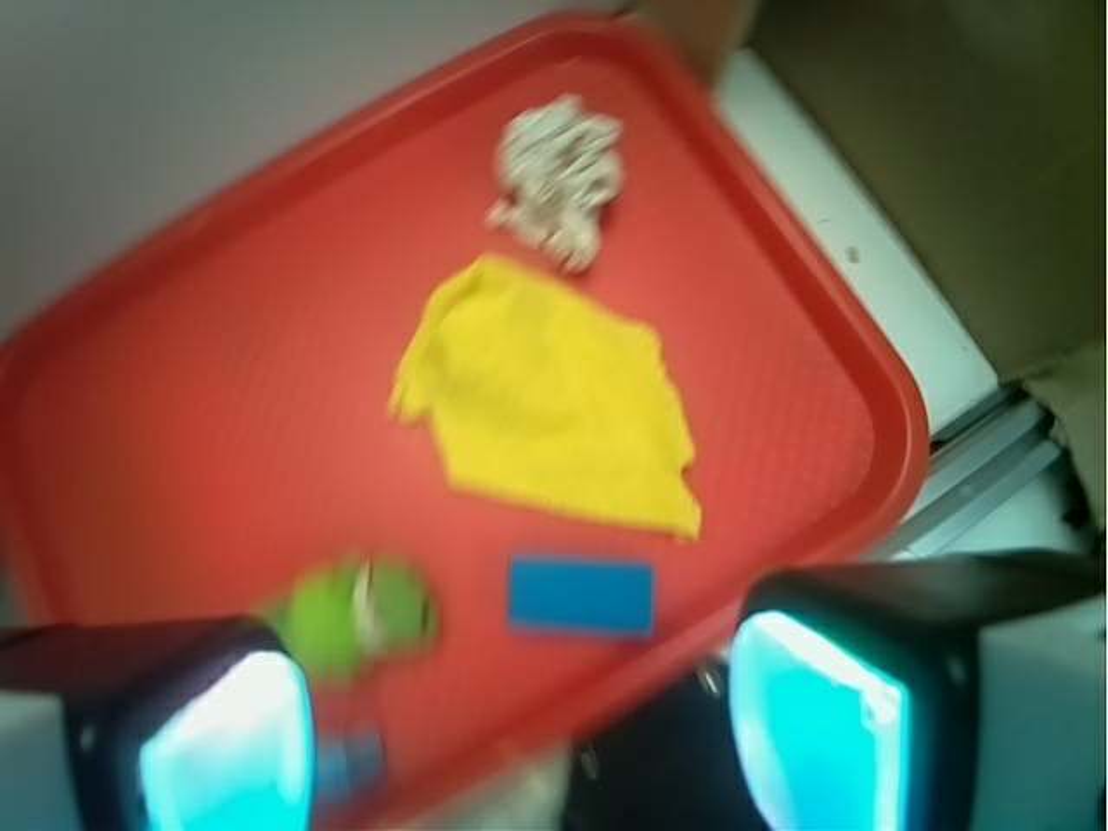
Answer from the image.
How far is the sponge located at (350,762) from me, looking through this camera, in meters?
~0.260 meters
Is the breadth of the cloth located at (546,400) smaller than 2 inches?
no
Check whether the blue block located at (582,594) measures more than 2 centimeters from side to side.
yes
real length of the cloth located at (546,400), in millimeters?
~153 millimeters
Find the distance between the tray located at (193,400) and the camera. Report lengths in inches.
~11.8 inches
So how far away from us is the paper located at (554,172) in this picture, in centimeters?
~28.7 centimeters
